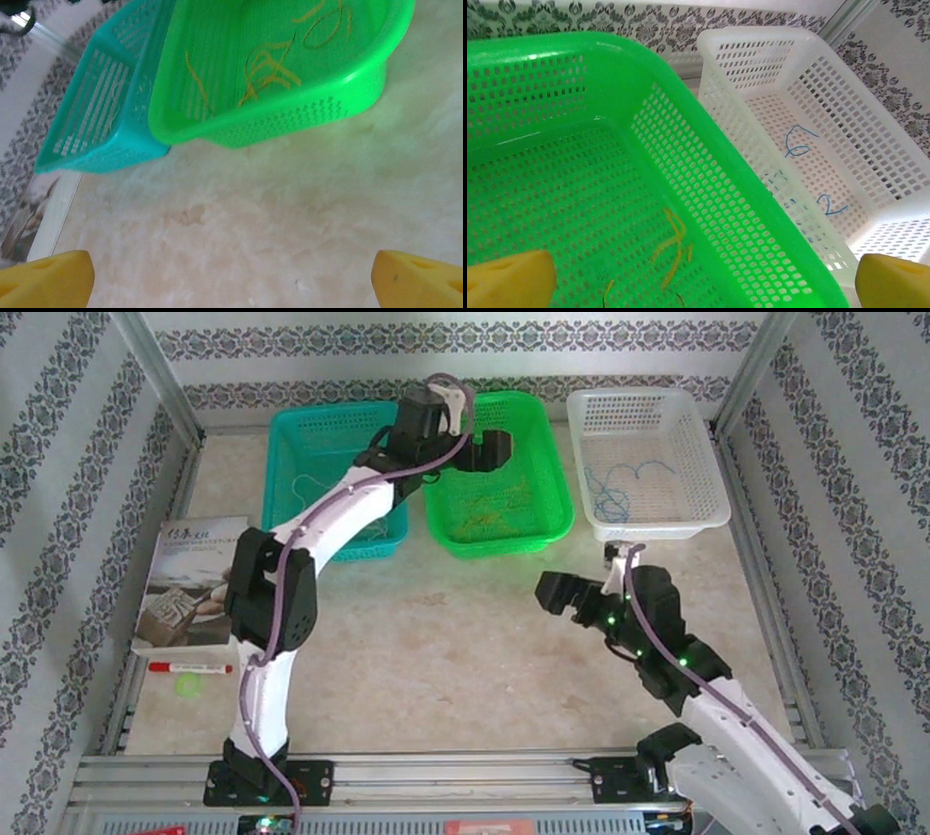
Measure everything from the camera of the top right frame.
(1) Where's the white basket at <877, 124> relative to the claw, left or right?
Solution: right
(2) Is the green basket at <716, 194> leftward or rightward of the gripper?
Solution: right
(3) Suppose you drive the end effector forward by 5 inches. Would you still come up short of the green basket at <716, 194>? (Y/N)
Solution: Y
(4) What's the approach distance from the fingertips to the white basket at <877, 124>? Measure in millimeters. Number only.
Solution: 357
